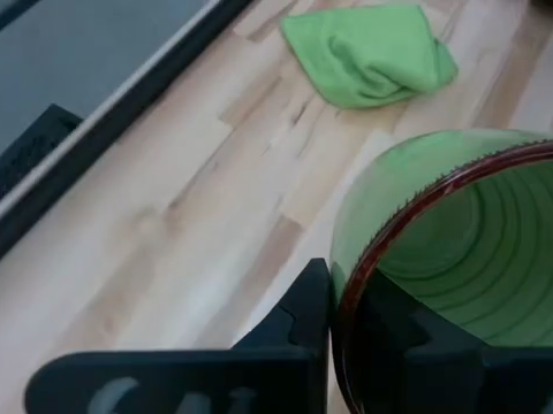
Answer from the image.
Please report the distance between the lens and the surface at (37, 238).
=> 37.5cm
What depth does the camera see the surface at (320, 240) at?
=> 37.2cm
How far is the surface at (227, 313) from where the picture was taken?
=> 34.7cm
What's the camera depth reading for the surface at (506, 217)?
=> 13.1cm
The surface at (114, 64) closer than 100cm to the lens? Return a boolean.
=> False
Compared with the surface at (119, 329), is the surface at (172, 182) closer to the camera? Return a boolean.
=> False
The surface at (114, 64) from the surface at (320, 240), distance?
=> 147.7cm
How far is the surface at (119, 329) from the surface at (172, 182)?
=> 15.0cm
